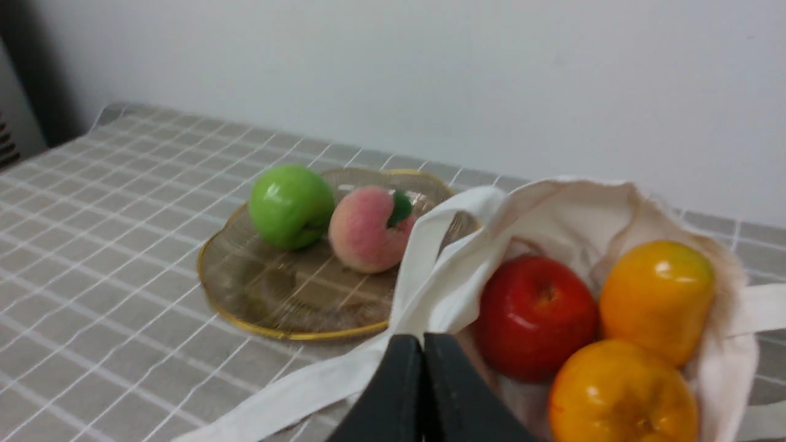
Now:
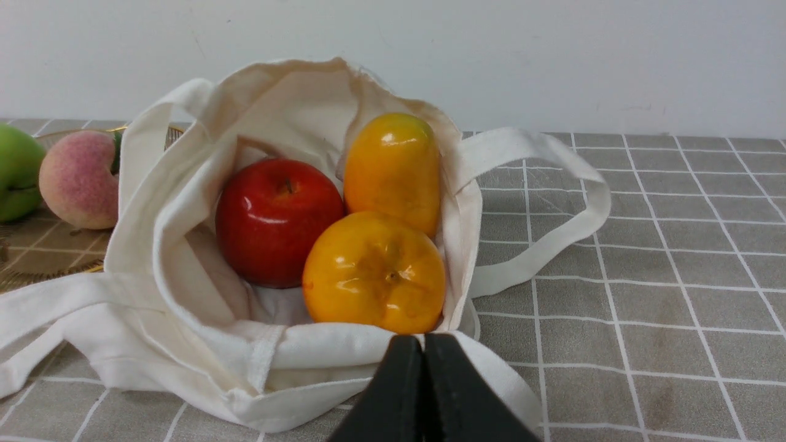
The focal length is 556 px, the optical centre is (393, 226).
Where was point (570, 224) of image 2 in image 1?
out of view
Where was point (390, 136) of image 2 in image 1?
[666, 266]
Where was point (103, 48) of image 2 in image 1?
[383, 94]
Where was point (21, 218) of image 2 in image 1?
[307, 247]
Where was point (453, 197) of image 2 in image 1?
[720, 339]
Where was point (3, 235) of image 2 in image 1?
[293, 261]
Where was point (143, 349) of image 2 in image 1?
hidden
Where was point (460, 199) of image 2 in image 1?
[730, 345]
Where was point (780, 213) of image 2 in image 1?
out of view
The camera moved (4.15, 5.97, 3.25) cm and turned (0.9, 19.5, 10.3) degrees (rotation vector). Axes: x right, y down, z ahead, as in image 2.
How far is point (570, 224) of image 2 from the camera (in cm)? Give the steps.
In image 1: out of view, so can't triangulate
Estimated depth: about 32.6 cm
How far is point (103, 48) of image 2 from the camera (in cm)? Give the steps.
In image 1: (383, 94)
Lens distortion: small
Without the rotation = (383, 94) rotated by (-0.9, -19.5, -10.3) degrees = (161, 116)
Disparity in y = 116 - 48 = 68 px
Pixels from centre = 116 - 226 = -110 px
Depth = (focal length * move down - pixels from centre * move ahead) / disparity = (556 * 5.97 - (-110) * 3.25) / 68 = (3319.32 - (-357.5)) / 68 = 3676.82 / 68 = 54.1 cm
